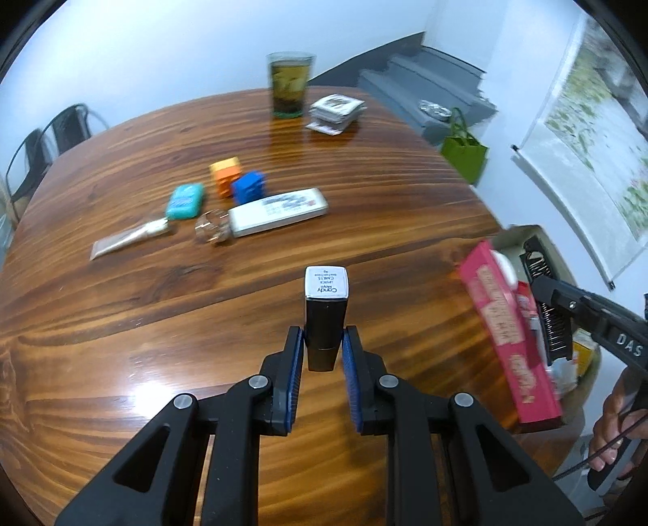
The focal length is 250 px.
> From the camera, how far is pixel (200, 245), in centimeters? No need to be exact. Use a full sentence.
The camera is separated from pixel (200, 245) by 25 cm.
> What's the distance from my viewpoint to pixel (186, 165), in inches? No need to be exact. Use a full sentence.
From the viewpoint of this photo, pixel (186, 165) is 13 in away.
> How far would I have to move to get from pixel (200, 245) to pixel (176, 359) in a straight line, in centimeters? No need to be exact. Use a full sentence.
The distance from pixel (200, 245) to pixel (176, 359) is 12 cm.
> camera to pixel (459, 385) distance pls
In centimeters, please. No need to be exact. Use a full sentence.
Measured from the camera, pixel (459, 385) is 20 cm away.
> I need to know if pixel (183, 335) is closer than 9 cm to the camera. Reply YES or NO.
NO
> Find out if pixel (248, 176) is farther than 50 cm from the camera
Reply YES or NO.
NO
